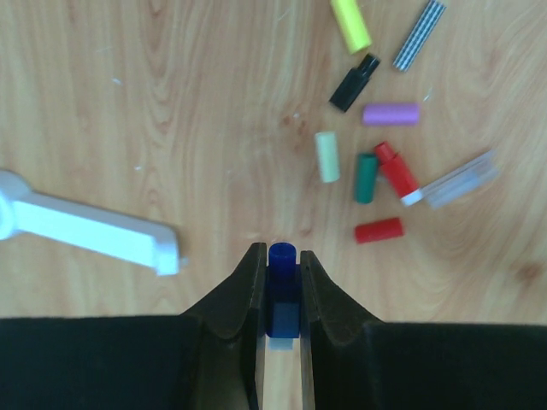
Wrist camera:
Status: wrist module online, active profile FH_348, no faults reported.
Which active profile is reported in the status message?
The reported active profile is FH_348.
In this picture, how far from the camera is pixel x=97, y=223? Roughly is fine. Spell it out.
Thirty centimetres
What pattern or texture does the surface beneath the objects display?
The surface displays a light brown wood grain.
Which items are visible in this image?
The image shows a dark gripper holding a blue item, several small cylindrical pieces in various colours, a clear piece, and a white elongated object on a wooden surface.
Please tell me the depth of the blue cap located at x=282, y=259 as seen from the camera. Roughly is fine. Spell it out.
Twelve centimetres
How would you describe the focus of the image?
Somewhat soft and slightly blurred.
